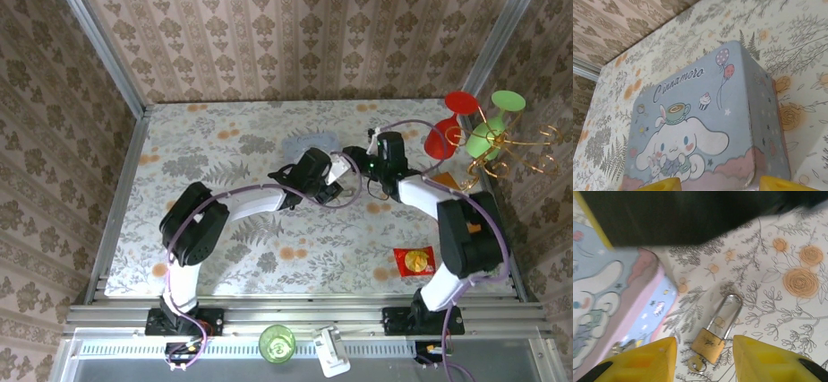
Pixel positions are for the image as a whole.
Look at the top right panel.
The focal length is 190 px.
1. Where's the pale blue picture tin located at x=702, y=127 relative to the claw, left or right? Reply in plain English.
With the gripper as reference, the pale blue picture tin located at x=702, y=127 sits to the left.
2. find the forward offset of the pale blue picture tin located at x=702, y=127 from the fingertips along the gripper's axis
Answer in cm. Reply in plain English.
The forward offset of the pale blue picture tin located at x=702, y=127 from the gripper's fingertips along the gripper's axis is 7.6 cm.
